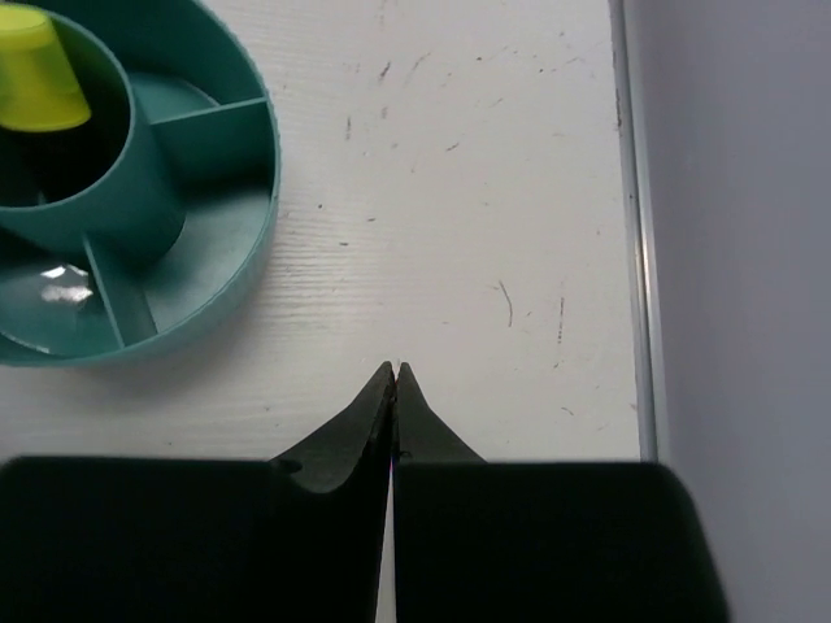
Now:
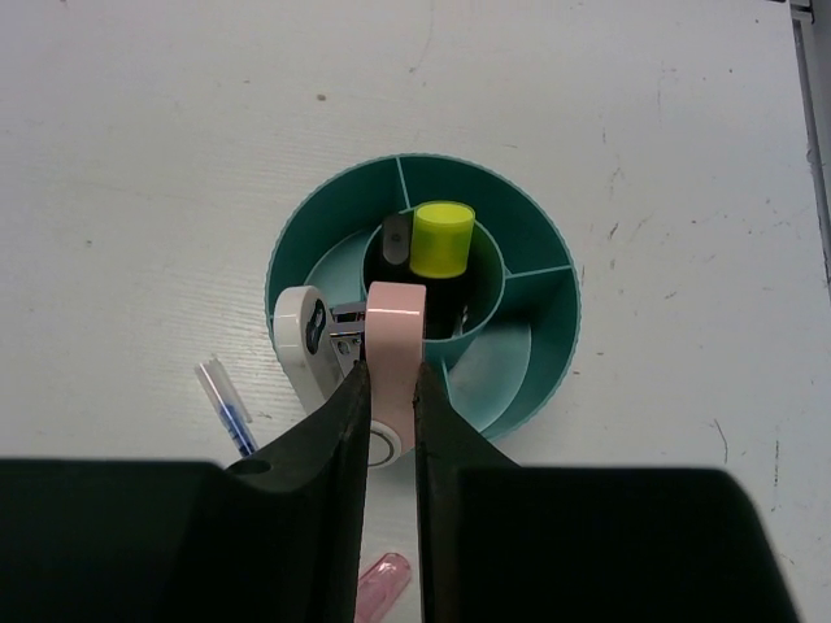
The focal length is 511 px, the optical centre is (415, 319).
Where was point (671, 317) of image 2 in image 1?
[453, 172]
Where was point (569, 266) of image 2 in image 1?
[263, 99]
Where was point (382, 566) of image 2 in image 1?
hidden
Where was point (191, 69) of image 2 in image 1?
out of view
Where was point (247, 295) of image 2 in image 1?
out of view
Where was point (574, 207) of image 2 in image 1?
[335, 42]
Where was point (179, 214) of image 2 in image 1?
out of view
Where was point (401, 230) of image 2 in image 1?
out of view
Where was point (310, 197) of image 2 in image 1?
out of view
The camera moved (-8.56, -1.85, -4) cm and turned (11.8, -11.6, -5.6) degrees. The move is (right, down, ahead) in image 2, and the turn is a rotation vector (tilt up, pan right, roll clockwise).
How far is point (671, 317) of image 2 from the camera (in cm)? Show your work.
Same point in image 1: (453, 172)
Lens distortion: small
Corrected for the turn = (453, 172) rotated by (-11.8, 11.6, 5.6) degrees = (566, 287)
Shift in x = 566 - 671 = -105 px
Pixels from centre = 566 - 415 = 151 px
Depth = (focal length * move right - pixels from centre * move ahead) / shift = (511 * (-8.56) - 151 * (-4)) / (-105) = (-4374.16 - (-604)) / (-105) = -3770.16 / (-105) = 35.9 cm
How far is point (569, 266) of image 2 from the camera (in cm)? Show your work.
Same point in image 1: (263, 99)
Lens distortion: small
Corrected for the turn = (263, 99) rotated by (-11.8, 11.6, 5.6) degrees = (392, 213)
Shift in x = 392 - 569 = -177 px
Pixels from centre = 392 - 415 = -23 px
Depth = (focal length * move right - pixels from centre * move ahead) / shift = (511 * (-8.56) - (-23) * (-4)) / (-177) = (-4374.16 - 92) / (-177) = -4466.16 / (-177) = 25.2 cm
